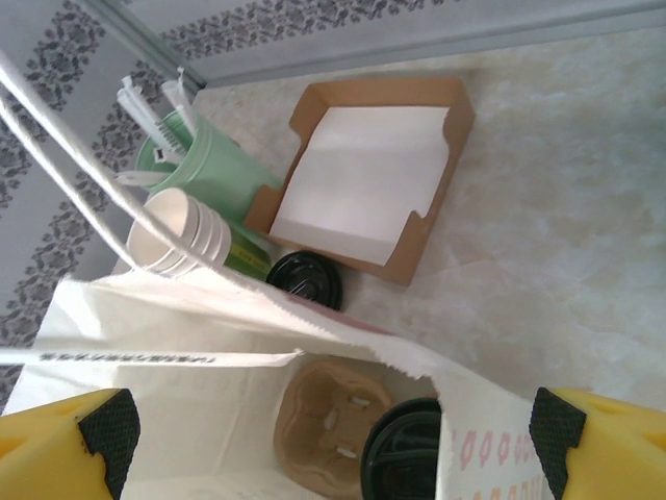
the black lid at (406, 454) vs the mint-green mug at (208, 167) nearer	the black lid
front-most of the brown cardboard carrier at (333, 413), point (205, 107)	the brown cardboard carrier at (333, 413)
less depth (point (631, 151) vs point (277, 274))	point (631, 151)
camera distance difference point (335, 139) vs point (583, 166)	15.8 centimetres
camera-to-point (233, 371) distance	34.5 centimetres
